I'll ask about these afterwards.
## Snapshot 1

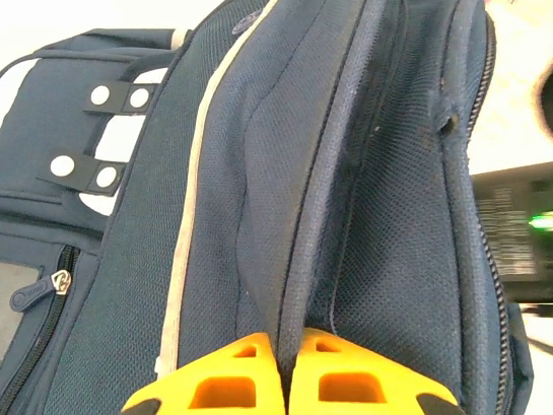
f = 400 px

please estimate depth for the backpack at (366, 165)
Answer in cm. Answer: ~10.3 cm.
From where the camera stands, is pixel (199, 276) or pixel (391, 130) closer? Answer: Pixel (391, 130).
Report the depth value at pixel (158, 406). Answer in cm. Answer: ~6.2 cm.
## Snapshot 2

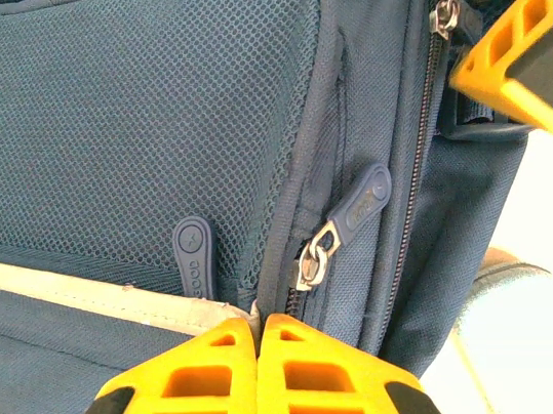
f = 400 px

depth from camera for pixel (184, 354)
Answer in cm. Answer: ~7.4 cm.
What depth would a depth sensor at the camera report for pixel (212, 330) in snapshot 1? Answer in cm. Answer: ~11.7 cm.
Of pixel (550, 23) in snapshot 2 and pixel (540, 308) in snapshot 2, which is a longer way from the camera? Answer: Pixel (540, 308) in snapshot 2.
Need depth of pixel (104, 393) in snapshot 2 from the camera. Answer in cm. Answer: ~6.3 cm.
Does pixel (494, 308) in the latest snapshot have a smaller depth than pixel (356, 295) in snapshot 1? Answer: No.
